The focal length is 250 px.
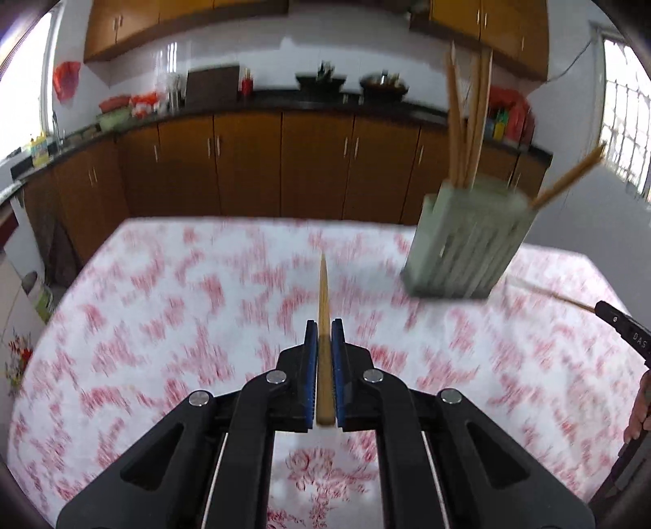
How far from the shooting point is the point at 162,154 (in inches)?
46.48

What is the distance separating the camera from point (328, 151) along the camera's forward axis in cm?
127.5

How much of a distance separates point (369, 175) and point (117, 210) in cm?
167.7

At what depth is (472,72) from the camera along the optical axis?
0.11 m

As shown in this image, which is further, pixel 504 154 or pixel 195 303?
pixel 504 154

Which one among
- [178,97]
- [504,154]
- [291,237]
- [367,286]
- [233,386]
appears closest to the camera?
[233,386]

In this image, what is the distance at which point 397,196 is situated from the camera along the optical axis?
4.794 ft

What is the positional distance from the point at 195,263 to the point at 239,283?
77 mm

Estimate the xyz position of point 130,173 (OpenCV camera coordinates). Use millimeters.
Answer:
(-1289, -604, 1214)

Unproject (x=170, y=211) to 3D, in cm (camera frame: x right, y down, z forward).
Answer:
(-103.8, -35.5, 143.4)

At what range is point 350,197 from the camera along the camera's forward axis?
1461mm

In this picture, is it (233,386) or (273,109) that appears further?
(273,109)

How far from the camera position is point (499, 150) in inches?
48.30

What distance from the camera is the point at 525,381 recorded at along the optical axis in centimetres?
19.4

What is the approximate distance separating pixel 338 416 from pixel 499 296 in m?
0.35

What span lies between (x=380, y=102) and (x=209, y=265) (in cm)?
150.8

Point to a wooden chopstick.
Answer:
(324, 293)

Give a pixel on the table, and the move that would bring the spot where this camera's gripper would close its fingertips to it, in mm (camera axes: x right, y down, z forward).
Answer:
(163, 326), offset (-172, 31, 92)

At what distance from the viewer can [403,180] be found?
1.39m

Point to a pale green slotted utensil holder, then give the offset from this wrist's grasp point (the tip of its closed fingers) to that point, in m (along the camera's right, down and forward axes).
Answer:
(468,244), offset (0.154, -0.056, 0.107)
